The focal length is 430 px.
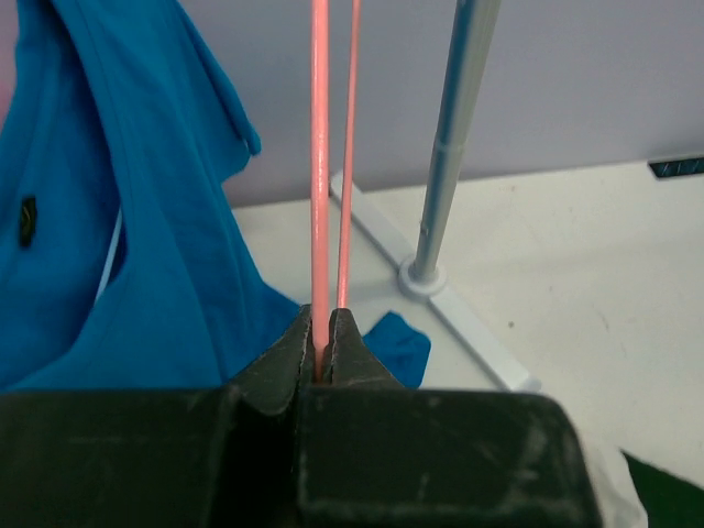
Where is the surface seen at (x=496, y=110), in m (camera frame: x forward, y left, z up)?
(0.522, -0.186, 0.192)

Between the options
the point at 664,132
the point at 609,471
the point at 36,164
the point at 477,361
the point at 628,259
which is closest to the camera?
the point at 36,164

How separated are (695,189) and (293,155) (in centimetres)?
56.1

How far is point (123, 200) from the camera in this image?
22.5 cm

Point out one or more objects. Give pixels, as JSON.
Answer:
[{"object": "hanger", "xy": [319, 165]}]

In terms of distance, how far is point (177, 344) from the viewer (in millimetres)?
294

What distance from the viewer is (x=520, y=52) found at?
1.494ft

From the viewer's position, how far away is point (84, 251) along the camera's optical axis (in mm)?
210

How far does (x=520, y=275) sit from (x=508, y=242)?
4.9 cm

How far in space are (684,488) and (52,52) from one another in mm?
596

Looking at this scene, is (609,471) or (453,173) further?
(609,471)

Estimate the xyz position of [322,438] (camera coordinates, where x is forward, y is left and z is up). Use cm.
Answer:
(3.3, 0.2, -1.3)

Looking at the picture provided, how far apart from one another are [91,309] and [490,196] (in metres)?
0.52

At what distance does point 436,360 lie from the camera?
493 mm

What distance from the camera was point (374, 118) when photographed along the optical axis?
51.4 cm

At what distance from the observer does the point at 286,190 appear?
23.72 inches

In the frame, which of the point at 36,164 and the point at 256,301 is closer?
the point at 36,164

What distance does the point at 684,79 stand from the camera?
0.52m
